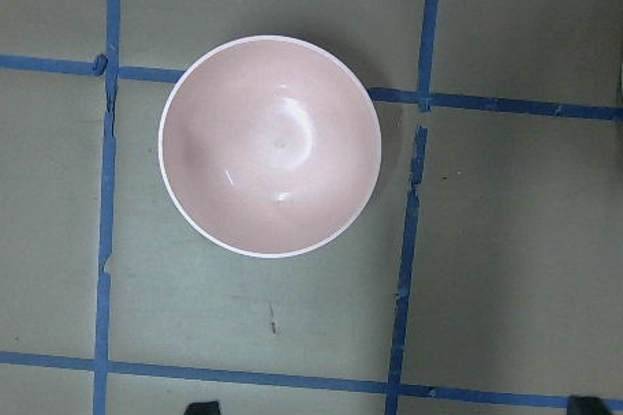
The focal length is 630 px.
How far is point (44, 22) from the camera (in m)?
0.475
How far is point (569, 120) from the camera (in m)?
0.488
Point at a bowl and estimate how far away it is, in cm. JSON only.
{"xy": [269, 131], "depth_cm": 48.1}
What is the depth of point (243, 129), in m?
0.479
